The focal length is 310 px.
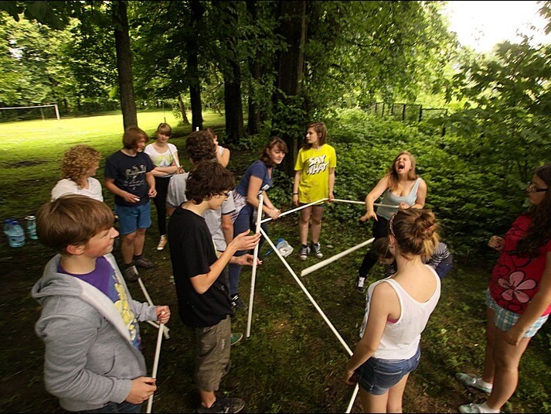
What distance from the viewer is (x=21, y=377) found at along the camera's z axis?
10.2 feet

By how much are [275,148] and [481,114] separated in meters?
2.60

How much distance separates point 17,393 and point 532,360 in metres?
5.00

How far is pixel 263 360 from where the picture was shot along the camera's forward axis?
3.26 m

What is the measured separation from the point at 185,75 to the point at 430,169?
8.03m

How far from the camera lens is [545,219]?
200 cm

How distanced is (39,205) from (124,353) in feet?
25.0

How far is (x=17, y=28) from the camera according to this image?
91.5 ft

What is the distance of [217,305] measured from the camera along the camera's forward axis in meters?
2.35

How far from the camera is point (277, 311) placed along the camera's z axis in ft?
13.1

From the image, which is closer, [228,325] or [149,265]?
[228,325]

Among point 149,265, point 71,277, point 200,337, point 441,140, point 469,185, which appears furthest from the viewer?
point 441,140

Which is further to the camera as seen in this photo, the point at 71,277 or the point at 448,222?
the point at 448,222

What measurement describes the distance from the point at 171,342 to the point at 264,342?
1.02 meters

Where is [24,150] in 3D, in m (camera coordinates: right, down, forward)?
(-11.75, -2.64, 15.15)

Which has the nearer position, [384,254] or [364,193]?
[384,254]

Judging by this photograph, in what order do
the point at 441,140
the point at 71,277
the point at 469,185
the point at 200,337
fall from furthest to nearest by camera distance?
the point at 441,140
the point at 469,185
the point at 200,337
the point at 71,277

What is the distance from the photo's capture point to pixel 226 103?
1214cm

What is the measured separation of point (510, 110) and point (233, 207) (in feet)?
11.5

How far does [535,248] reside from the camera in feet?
6.80

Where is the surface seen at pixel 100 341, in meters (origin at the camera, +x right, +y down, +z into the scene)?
(-0.88, 0.68, 1.62)

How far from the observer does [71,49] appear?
40.6 feet

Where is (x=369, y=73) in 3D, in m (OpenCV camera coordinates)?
(2.20, -3.09, 7.25)
